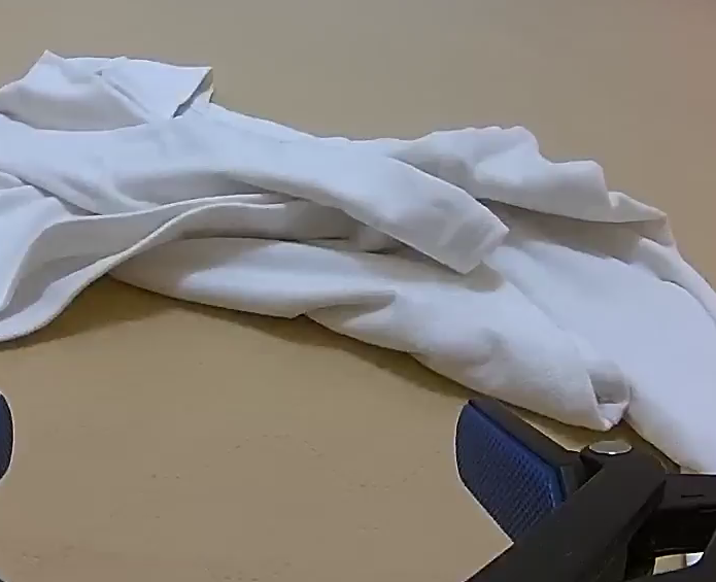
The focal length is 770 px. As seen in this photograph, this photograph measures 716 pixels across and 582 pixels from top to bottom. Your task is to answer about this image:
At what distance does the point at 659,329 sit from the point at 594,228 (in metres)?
0.083

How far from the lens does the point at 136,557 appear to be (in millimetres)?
294

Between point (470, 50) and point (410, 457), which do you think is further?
point (470, 50)

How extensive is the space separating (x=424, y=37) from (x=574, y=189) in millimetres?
434

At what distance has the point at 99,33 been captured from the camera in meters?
0.838

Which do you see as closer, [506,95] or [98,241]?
[98,241]

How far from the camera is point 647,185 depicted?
1.774 ft

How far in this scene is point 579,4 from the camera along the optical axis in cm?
91.9

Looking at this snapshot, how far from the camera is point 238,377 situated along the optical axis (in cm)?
38.3

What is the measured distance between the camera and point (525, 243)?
0.436m

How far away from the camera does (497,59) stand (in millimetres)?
750

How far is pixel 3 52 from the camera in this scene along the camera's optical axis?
31.48 inches

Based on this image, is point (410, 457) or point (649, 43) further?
point (649, 43)

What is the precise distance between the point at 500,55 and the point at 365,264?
0.424 meters

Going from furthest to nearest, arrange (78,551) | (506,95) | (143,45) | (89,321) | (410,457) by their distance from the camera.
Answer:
1. (143,45)
2. (506,95)
3. (89,321)
4. (410,457)
5. (78,551)

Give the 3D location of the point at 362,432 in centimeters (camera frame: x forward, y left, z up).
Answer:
(35.5, -0.3, -6.5)

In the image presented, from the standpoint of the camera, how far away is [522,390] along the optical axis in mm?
361

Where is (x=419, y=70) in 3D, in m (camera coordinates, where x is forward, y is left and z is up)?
(0.718, -0.062, 0.209)

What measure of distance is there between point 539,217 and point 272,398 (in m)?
0.194

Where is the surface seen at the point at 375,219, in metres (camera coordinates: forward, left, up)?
(0.422, -0.010, 0.039)

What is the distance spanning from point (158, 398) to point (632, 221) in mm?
285

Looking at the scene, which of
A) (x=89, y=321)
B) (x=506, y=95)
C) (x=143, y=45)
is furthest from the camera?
(x=143, y=45)

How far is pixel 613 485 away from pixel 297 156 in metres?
0.383
